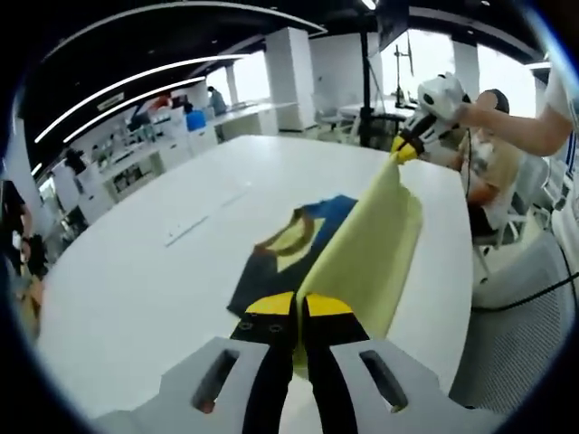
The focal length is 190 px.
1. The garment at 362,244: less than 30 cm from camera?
yes
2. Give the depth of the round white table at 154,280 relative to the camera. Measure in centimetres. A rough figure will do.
28
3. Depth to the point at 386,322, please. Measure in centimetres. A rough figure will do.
19
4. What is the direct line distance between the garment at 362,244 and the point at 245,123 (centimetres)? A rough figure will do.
320
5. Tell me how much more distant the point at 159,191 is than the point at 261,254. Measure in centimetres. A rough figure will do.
30
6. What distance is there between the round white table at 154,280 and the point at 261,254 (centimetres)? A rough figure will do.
23
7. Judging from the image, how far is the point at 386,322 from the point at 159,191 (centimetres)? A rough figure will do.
82
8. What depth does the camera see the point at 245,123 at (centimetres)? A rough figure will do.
285
